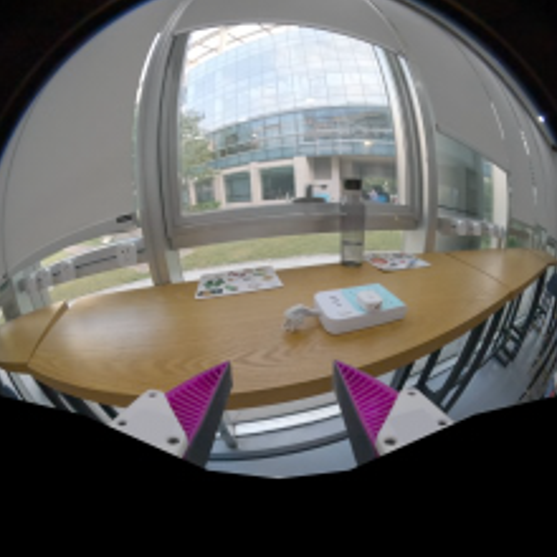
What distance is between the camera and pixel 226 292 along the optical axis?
521mm

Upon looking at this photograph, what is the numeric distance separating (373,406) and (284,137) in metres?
0.727

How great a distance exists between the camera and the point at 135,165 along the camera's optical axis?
1.503 ft

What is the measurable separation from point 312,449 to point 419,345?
91.3 cm

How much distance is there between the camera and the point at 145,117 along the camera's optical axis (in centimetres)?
41.3

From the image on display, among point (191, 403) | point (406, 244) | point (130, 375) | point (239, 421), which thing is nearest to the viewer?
point (191, 403)

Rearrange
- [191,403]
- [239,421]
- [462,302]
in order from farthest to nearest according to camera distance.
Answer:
[239,421], [462,302], [191,403]

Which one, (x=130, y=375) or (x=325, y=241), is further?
(x=325, y=241)

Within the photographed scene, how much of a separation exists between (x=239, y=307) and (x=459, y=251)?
3.126ft

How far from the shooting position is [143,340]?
35.1cm

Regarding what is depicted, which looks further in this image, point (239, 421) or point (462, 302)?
point (239, 421)

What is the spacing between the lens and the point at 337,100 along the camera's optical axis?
1.856 feet

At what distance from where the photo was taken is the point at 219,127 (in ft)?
1.819

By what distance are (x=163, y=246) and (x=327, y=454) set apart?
1.156 meters

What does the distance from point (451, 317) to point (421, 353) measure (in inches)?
4.79

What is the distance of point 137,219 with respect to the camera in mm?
513

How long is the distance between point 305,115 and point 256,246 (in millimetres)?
485

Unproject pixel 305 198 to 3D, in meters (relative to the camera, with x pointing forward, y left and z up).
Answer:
(0.675, -0.085, 0.255)

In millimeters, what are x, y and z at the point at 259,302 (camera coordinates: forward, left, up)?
(468, 40, -51)

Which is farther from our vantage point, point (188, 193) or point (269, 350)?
point (188, 193)

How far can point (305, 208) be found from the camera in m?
0.667

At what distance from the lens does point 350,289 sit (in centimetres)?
42.4

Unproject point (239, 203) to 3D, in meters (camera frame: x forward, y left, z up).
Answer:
(0.663, 0.123, 0.235)
